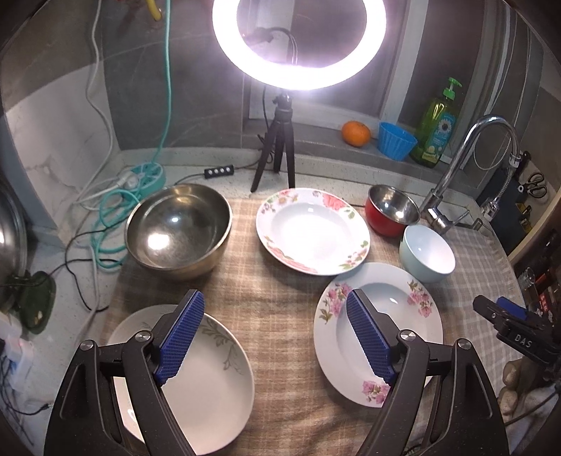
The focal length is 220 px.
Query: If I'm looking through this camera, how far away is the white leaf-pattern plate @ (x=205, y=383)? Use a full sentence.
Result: From where the picture was taken, the white leaf-pattern plate @ (x=205, y=383) is about 18.7cm away.
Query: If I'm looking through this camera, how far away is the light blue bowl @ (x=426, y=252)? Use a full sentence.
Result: From where the picture was taken, the light blue bowl @ (x=426, y=252) is about 31.7cm away.
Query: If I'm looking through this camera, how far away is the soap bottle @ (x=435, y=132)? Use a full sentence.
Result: From where the picture was taken, the soap bottle @ (x=435, y=132) is about 42.7cm away.
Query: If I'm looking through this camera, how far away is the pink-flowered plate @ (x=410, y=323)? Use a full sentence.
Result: From where the picture was taken, the pink-flowered plate @ (x=410, y=323) is about 25.0cm away.
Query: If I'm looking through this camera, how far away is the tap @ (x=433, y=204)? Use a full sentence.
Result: From where the picture was taken, the tap @ (x=433, y=204) is about 39.4cm away.
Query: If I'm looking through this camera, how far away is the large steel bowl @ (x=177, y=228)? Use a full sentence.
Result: From where the picture was taken, the large steel bowl @ (x=177, y=228) is about 28.5cm away.
